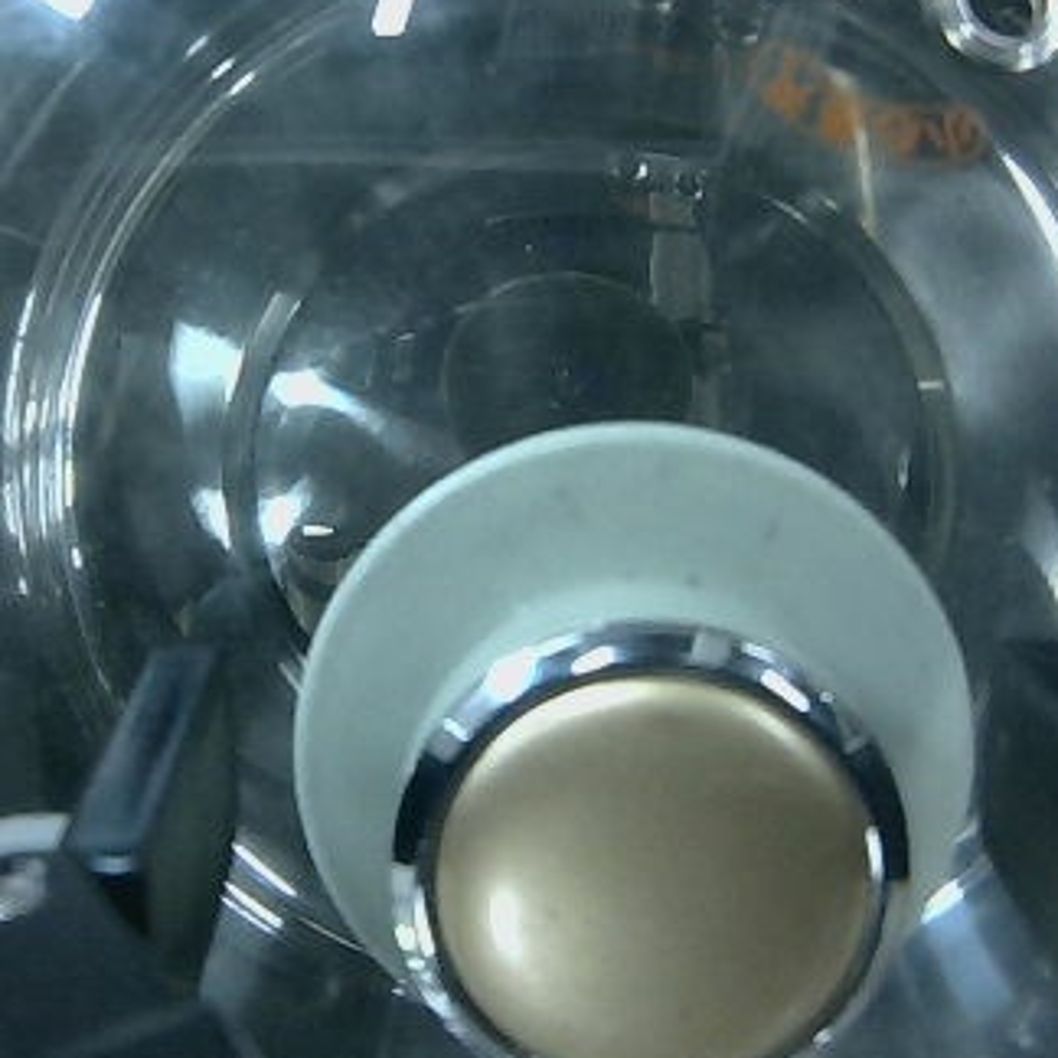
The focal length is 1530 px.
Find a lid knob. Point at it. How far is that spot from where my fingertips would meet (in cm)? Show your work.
Where the fingertips would meet: pixel (607, 715), depth ≈ 15.9 cm
Lid knob: pixel (648, 876), depth ≈ 13.0 cm
Forward = object depth - fingertip depth = 13.0 - 15.9 = -2.9 cm
Right of the fingertips ≈ 0.1 cm
Down from the fingertips ≈ 0.7 cm
Straight-line distance = √(forward² + right² + down²) = √((-2.9)² + 0.1² + 0.7²) = 3.0 cm
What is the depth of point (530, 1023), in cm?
13.2
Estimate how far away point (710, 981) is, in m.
0.130
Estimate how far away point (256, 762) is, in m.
0.181
